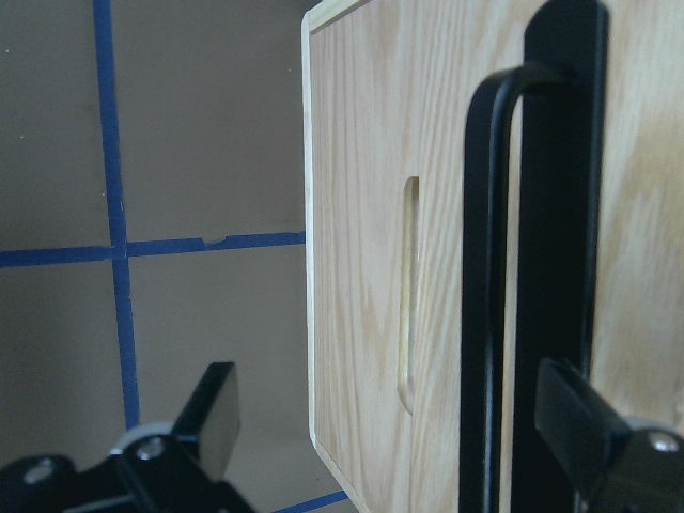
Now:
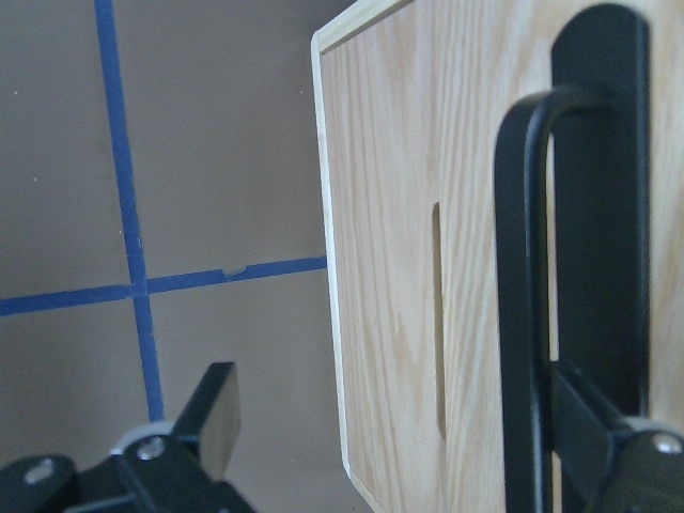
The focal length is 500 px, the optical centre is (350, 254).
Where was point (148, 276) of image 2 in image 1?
[128, 239]
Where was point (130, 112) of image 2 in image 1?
[119, 78]
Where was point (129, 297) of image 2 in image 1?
[109, 259]
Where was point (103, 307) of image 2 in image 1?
[82, 267]
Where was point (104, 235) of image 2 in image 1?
[87, 197]
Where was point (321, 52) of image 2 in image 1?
[311, 32]
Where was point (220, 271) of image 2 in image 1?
[200, 240]
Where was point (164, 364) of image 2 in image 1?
[139, 327]
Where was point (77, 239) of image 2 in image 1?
[60, 199]
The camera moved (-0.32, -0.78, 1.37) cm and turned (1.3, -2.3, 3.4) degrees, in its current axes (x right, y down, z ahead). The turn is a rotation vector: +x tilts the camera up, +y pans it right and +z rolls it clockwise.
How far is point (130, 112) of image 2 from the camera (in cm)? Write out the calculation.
Match in image 1: (119, 78)
Lens distortion: small
Without the rotation = (119, 78) rotated by (-1.3, 2.3, -3.4) degrees = (135, 107)
Shift in x = 135 - 130 = 5 px, too small to triangulate
Depth by eye: about 30.7 cm
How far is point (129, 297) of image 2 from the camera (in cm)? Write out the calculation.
Match in image 1: (109, 259)
Lens distortion: small
Without the rotation = (109, 259) rotated by (-1.3, 2.3, -3.4) degrees = (134, 284)
Shift in y = 284 - 297 = -13 px
Pixels from centre = 284 - 254 = 30 px
Depth = (focal length * move down - pixels from centre * move ahead) / shift = (500 * (-0.78) - 30 * 1.37) / (-13) = (-390 - 41.1) / (-13) = -431.1 / (-13) = 33.2 cm
